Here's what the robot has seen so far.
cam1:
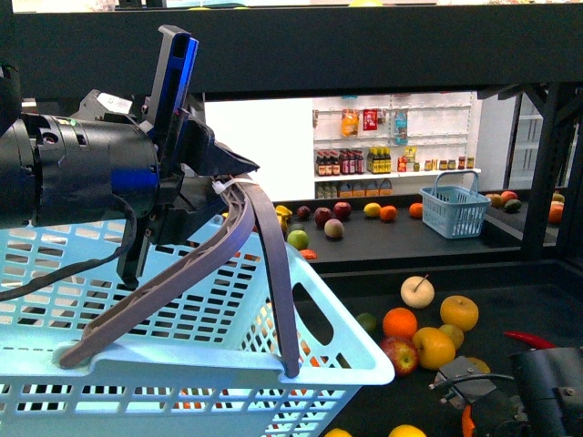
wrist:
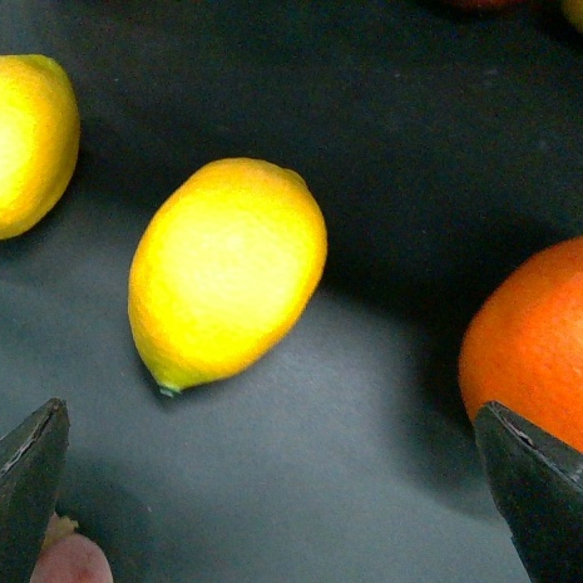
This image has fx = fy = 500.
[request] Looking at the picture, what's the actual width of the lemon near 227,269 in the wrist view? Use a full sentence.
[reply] Edge to edge, the lemon near 227,269 in the wrist view spans 79 mm.
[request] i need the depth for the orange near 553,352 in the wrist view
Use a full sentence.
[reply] Along the camera's viewing axis, the orange near 553,352 in the wrist view is 135 mm out.
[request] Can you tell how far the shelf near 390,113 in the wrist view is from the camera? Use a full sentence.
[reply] In camera coordinates, the shelf near 390,113 in the wrist view has a depth of 240 mm.
